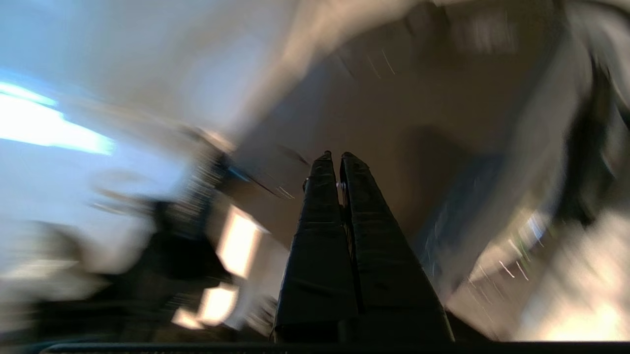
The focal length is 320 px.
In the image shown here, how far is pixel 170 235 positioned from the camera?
0.257 metres

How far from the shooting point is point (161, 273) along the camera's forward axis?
249 mm
